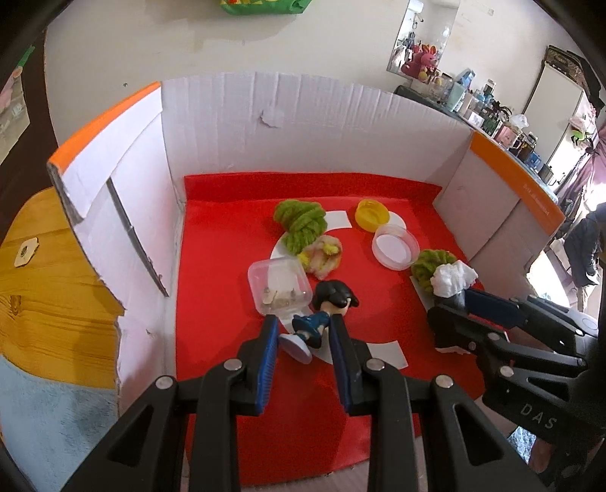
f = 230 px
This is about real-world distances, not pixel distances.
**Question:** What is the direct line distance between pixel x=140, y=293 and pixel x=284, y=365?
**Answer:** 8.4 cm

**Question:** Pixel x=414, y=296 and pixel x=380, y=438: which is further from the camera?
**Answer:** pixel x=414, y=296

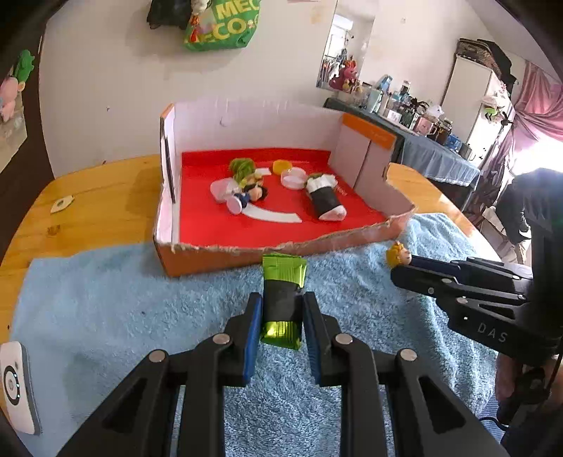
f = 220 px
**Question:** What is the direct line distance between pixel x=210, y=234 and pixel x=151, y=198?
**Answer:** 12.2 cm

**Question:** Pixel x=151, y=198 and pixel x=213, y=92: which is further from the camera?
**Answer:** pixel x=213, y=92

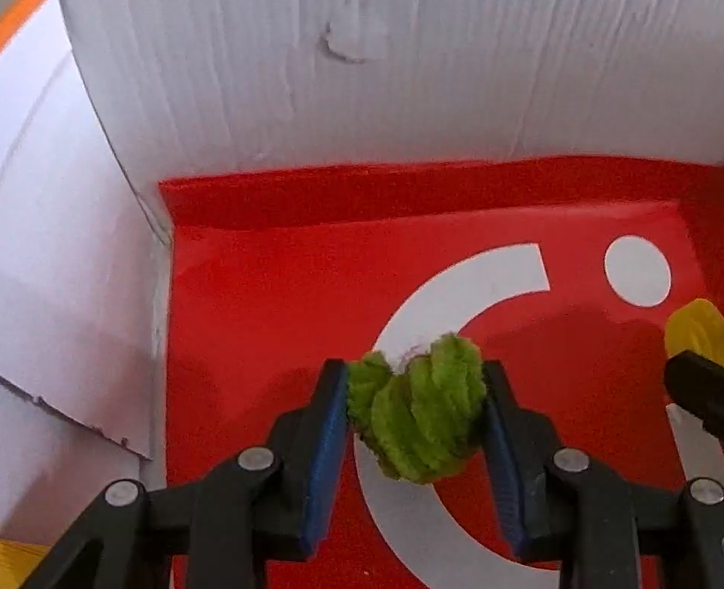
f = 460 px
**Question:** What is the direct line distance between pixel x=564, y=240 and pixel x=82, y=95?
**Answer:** 17.2 cm

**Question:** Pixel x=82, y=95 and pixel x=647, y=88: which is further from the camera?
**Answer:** pixel x=647, y=88

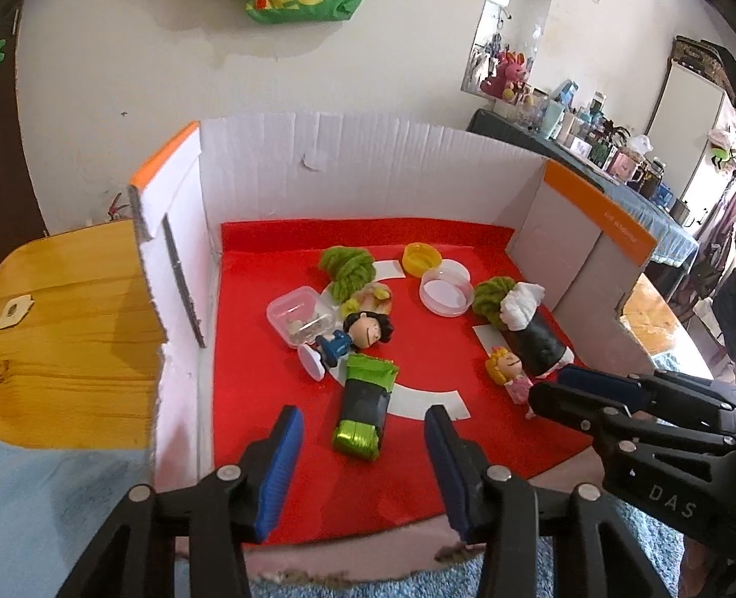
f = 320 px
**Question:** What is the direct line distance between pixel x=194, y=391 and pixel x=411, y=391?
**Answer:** 11.5 cm

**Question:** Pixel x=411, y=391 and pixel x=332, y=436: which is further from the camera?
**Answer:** pixel x=411, y=391

